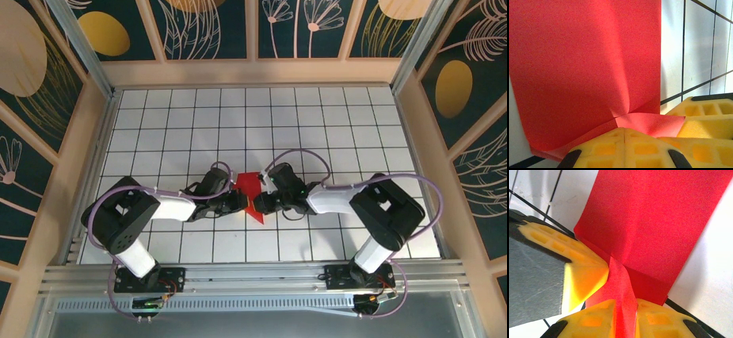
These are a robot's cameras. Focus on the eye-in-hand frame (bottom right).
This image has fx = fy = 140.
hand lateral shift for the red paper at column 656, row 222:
Right: 2 centimetres
